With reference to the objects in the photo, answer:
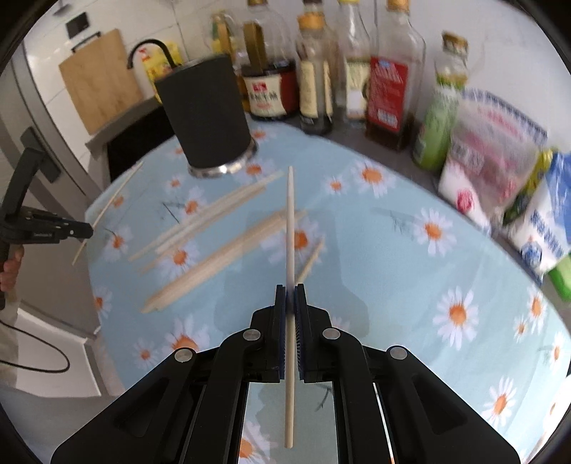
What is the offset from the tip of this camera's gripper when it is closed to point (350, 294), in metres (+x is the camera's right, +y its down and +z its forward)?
(0.058, 0.015, 0.059)

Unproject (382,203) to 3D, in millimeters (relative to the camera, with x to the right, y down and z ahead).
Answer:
(113, -39, 239)

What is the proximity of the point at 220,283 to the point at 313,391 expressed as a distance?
0.134m

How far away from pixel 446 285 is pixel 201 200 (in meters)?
0.311

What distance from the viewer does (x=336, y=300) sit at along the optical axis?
0.187 m

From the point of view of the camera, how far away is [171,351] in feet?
0.566

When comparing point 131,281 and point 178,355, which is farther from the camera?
point 131,281

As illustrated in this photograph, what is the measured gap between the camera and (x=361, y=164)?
11.01 inches

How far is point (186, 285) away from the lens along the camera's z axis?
0.692 ft

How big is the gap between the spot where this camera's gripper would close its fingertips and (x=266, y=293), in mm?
73

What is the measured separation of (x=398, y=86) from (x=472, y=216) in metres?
0.190

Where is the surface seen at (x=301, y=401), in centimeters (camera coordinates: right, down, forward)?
(1.3, 13.2, 14.1)

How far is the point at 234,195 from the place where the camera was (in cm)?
27.5

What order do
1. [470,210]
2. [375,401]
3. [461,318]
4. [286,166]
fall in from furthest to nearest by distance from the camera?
[286,166]
[470,210]
[461,318]
[375,401]

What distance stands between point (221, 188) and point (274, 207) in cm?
8.7

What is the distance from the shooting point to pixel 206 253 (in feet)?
0.755

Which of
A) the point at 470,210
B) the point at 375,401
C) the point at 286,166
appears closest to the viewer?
the point at 375,401

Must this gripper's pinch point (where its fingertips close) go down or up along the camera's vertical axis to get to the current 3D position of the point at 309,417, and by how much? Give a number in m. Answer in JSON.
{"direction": "down", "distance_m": 0.109}

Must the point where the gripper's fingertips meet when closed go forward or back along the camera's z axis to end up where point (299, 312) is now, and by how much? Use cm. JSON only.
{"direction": "back", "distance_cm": 3.2}

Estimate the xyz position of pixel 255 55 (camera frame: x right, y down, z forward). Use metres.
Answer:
(-0.049, -0.295, 0.264)

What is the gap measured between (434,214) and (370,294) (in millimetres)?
135

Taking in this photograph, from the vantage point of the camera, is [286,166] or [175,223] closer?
[175,223]

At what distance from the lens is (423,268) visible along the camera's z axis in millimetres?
189

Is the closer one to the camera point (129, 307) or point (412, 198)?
point (129, 307)

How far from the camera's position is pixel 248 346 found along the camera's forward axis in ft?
0.236

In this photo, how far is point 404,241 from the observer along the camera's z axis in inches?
8.23

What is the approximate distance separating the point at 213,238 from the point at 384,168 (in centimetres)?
24.0
